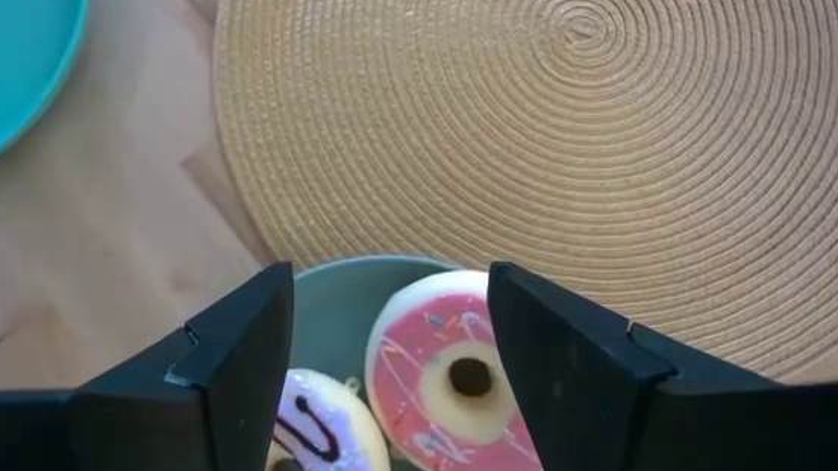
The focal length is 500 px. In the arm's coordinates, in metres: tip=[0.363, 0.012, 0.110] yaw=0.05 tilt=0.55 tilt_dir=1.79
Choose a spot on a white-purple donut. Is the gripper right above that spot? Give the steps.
White-purple donut: pixel (314, 435)
Going straight down, the gripper lands at: (406, 294)
Error right in the image ≈ -0.035 m
Error up in the image ≈ -0.050 m
Image right, in the arm's axes = (cos(yaw), sin(yaw)) = (cos(0.05), sin(0.05)) = (0.999, 0.050)
Image up, in the arm's axes = (-sin(yaw), cos(yaw)) = (-0.050, 0.999)
Move = error right × image right + error up × image up = -0.035 × (0.999, 0.050) + (-0.050) × (-0.050, 0.999) = (-0.032, -0.052) m
Target = tip + move = (0.363, 0.012) + (-0.032, -0.052) = (0.331, -0.040) m
Distance to move = √((-0.032)² + (-0.052)²) = 0.061 m
Lined up (within 0.02 m)? 0.061 ≥ 0.02, so no
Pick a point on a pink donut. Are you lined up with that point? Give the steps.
Pink donut: pixel (456, 376)
Going straight down, the gripper lands at: (406, 294)
Error right in the image ≈ 0.018 m
Error up in the image ≈ -0.031 m
Image right, in the arm's axes = (cos(yaw), sin(yaw)) = (cos(0.05), sin(0.05)) = (0.999, 0.050)
Image up, in the arm's axes = (-sin(yaw), cos(yaw)) = (-0.050, 0.999)
Move = error right × image right + error up × image up = 0.018 × (0.999, 0.050) + (-0.031) × (-0.050, 0.999) = (0.020, -0.030) m
Target = tip + move = (0.363, 0.012) + (0.020, -0.030) = (0.383, -0.018) m
Distance to move = √(0.020² + (-0.030)²) = 0.036 m
Lined up (within 0.02 m)? 0.036 ≥ 0.02, so no
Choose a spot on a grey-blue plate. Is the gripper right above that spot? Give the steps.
Grey-blue plate: pixel (344, 291)
Going straight down, the gripper lands at: (406, 294)
Error right in the image ≈ -0.027 m
Error up in the image ≈ 0.001 m
Image right, in the arm's axes = (cos(yaw), sin(yaw)) = (cos(0.05), sin(0.05)) = (0.999, 0.050)
Image up, in the arm's axes = (-sin(yaw), cos(yaw)) = (-0.050, 0.999)
Move = error right × image right + error up × image up = -0.027 × (0.999, 0.050) + 0.001 × (-0.050, 0.999) = (-0.027, 0.000) m
Target = tip + move = (0.363, 0.012) + (-0.027, 0.000) = (0.336, 0.012) m
Distance to move = √((-0.027)² + 0.000²) = 0.027 m
Lined up (within 0.02 m)? 0.027 ≥ 0.02, so no
